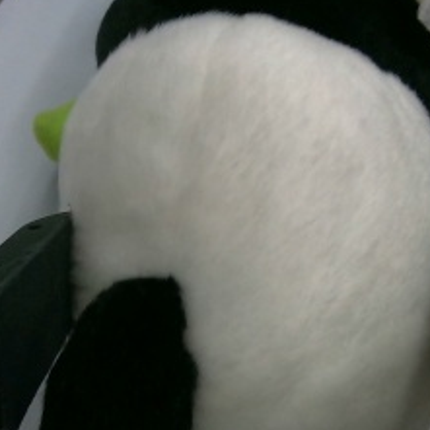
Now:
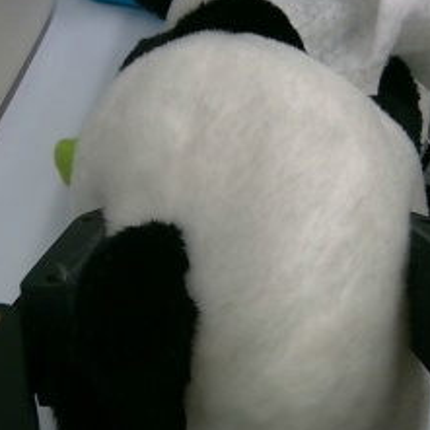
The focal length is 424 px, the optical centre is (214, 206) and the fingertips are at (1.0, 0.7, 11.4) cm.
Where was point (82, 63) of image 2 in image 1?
[50, 8]
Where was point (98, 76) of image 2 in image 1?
[68, 25]
